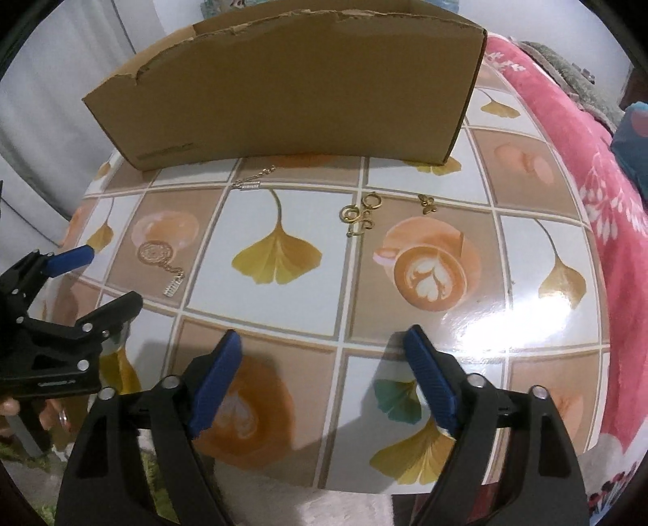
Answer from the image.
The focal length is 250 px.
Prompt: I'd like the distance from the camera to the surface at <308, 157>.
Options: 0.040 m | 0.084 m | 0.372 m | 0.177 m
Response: 0.177 m

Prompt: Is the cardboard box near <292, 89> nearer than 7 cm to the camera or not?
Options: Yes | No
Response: No

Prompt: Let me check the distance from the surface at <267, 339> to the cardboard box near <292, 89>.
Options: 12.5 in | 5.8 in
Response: 5.8 in

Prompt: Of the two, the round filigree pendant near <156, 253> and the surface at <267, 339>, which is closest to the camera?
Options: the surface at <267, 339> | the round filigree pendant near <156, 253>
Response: the surface at <267, 339>

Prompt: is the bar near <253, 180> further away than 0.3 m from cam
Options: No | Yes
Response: No

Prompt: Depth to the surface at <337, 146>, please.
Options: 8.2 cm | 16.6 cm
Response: 16.6 cm

